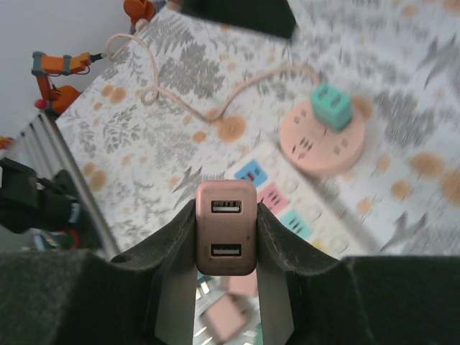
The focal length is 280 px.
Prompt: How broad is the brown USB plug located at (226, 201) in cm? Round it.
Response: 2 cm.

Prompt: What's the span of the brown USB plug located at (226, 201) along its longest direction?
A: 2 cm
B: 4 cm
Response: B

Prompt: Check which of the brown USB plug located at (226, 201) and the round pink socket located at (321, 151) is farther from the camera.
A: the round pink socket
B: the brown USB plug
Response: A

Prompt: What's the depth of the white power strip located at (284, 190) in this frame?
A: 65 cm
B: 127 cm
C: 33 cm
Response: C

